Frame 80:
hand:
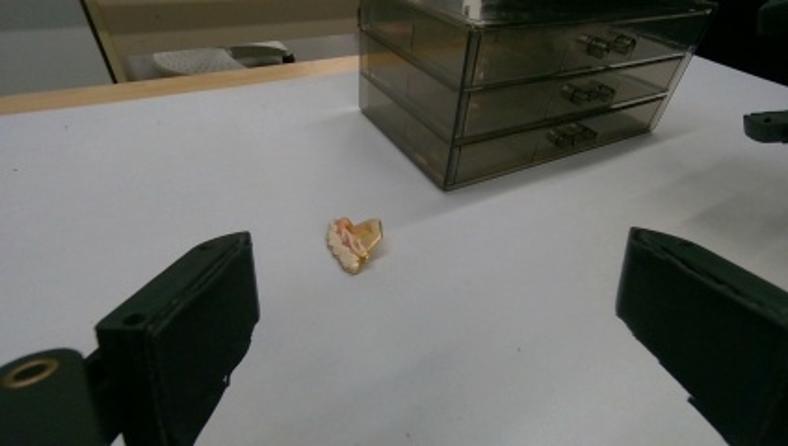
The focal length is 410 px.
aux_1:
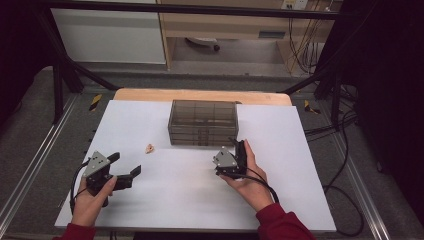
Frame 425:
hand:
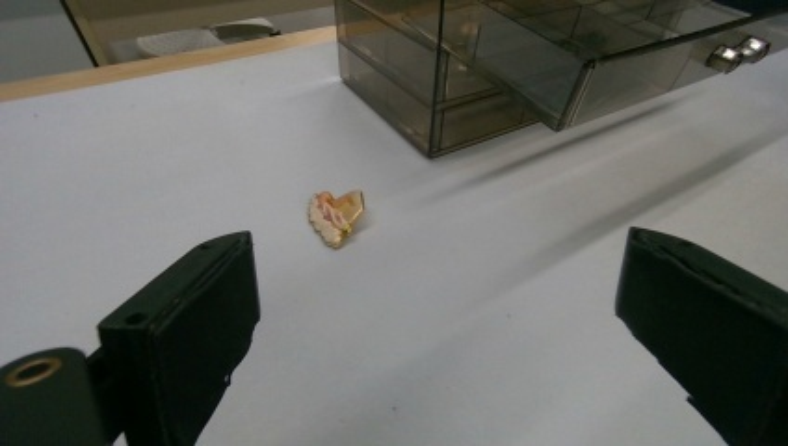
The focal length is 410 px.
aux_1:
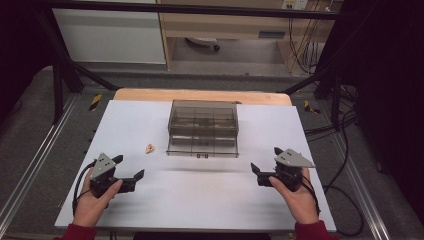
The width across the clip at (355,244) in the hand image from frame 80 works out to 2.7 cm.
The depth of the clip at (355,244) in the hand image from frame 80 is 22.2 cm.
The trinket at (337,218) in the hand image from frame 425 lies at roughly 21.4 cm from the camera.
